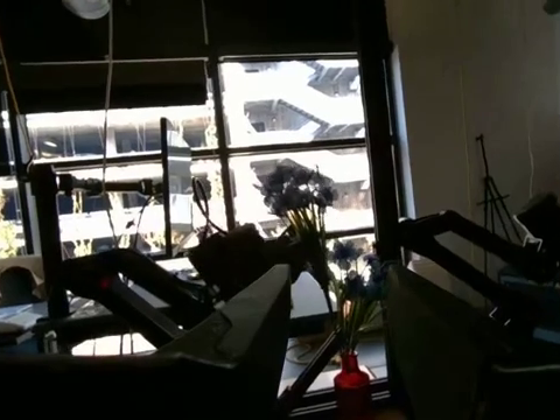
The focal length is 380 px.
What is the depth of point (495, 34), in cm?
317.1
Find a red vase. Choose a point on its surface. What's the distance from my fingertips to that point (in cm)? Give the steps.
Where the fingertips would meet: at (342, 279), depth: about 11.0 cm
Red vase: at (352, 379), depth: about 62.4 cm
Forward = object depth - fingertip depth = 62.4 - 11.0 = 51.4 cm
Right of the fingertips: about 6.5 cm
Down from the fingertips: about 25.7 cm
Distance = sqrt(forward^2 + right^2 + down^2) = sqrt(51.4^2 + 6.5^2 + 25.7^2) = 57.8 cm
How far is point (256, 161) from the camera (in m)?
3.34
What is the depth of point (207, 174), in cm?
325.0
